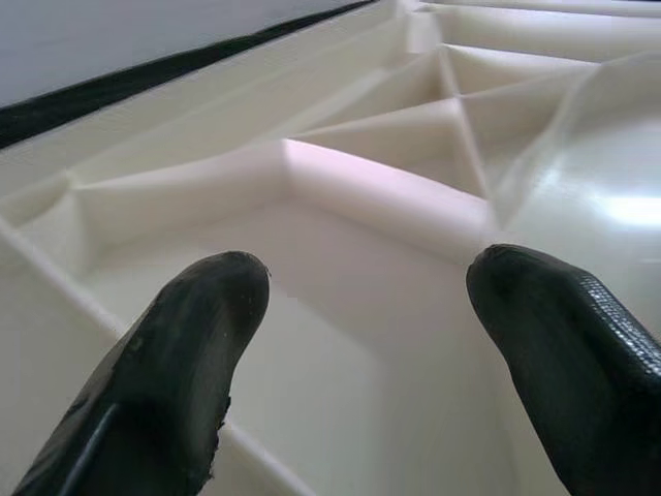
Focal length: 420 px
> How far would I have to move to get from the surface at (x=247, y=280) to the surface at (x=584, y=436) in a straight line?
6.5 cm.
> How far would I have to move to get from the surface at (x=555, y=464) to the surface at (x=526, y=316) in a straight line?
2.4 cm.
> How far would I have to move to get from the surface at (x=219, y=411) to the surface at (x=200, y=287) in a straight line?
2.2 cm.
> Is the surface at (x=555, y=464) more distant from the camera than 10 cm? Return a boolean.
False
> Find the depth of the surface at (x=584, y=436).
6.3 cm.
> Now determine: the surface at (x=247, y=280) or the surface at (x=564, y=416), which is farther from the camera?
The surface at (x=247, y=280).
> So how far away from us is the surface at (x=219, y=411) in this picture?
7.4 cm.
